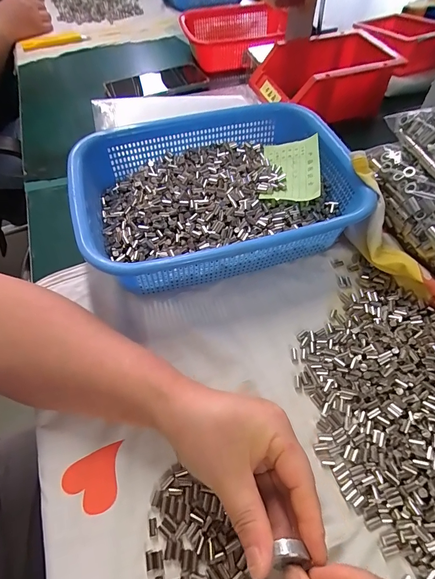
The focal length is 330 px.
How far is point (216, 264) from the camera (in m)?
0.330
